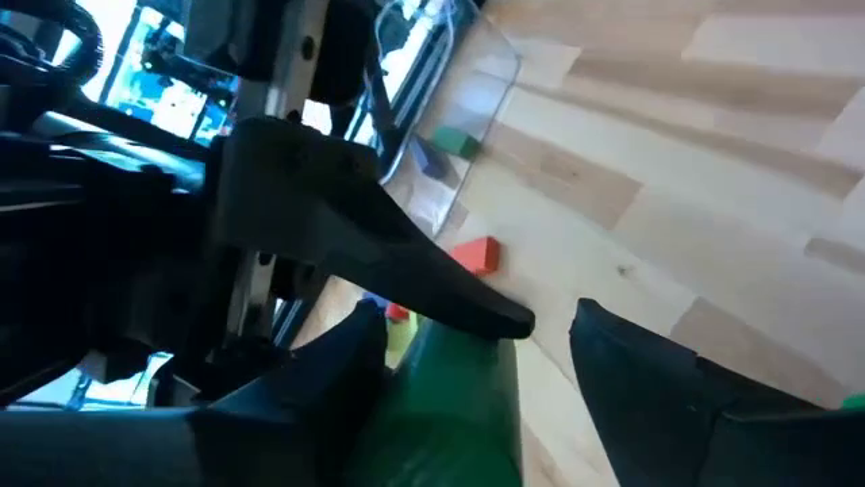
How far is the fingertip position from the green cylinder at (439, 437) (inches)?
1.4 in.
